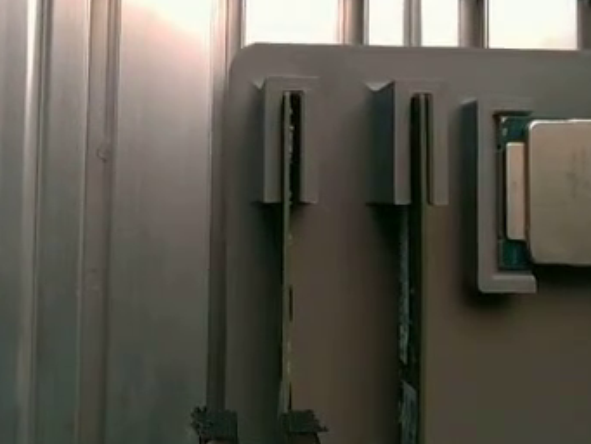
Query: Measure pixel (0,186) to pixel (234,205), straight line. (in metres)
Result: Straight line: 0.075 m.
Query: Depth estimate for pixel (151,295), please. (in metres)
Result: Roughly 0.214 m.
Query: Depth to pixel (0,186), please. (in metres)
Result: It's roughly 0.208 m from the lens.
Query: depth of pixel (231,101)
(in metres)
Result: Roughly 0.212 m from the viewpoint.
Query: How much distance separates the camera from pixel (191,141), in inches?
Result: Approximately 8.4 in.
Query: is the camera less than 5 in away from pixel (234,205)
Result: no
